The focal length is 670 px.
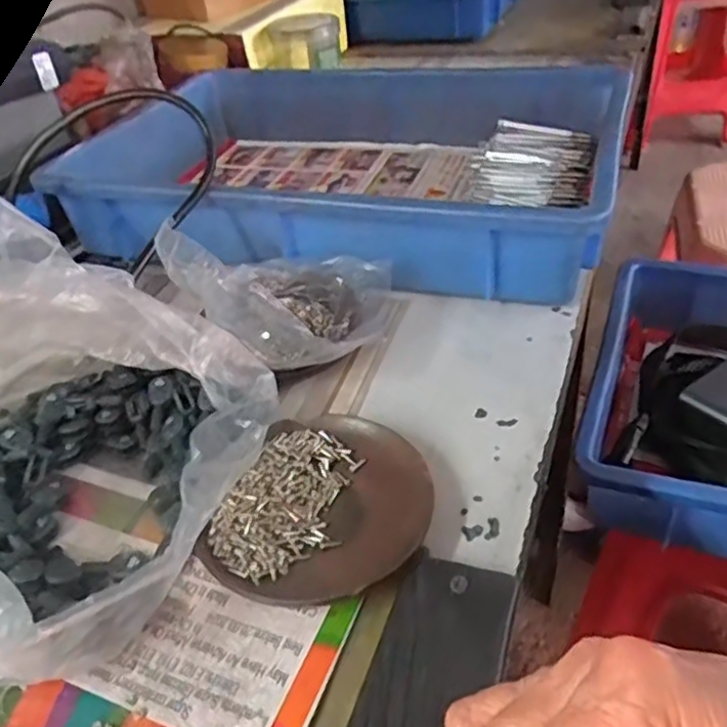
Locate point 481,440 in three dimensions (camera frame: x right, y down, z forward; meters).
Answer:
(0.065, 0.043, 0.372)

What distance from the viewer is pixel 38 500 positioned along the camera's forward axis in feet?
1.152

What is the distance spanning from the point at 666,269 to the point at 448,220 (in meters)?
0.329

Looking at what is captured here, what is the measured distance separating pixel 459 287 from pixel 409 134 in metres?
0.307

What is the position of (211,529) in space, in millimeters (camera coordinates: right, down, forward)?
(-72, 79, 320)

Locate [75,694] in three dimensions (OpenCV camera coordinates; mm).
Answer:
(-119, 137, 280)

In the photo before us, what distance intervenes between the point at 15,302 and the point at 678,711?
0.308 meters

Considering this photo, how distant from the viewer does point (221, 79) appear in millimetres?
702

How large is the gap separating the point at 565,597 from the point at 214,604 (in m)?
0.795

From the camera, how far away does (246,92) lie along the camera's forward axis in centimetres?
72.3

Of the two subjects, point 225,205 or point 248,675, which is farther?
point 225,205

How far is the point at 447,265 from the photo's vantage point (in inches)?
18.05

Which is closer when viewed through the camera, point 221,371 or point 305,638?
point 305,638

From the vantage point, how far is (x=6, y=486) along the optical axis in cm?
35.4

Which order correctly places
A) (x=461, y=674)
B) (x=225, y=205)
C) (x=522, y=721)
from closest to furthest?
1. (x=522, y=721)
2. (x=461, y=674)
3. (x=225, y=205)

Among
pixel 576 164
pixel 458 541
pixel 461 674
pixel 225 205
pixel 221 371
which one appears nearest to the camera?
pixel 461 674

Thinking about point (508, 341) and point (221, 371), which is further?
point (508, 341)

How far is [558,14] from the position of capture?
3.593 ft

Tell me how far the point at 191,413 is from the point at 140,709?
0.532ft

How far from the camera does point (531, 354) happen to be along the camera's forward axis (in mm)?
428

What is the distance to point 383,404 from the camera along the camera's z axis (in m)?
0.404

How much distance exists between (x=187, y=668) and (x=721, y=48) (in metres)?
2.688

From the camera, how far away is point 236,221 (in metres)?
0.496
